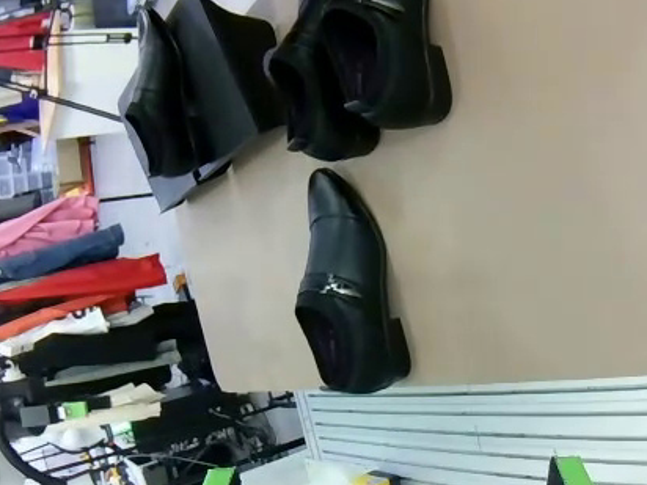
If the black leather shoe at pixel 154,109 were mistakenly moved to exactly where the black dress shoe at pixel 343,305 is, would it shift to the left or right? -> right
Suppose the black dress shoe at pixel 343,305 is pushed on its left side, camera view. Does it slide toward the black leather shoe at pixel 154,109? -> no
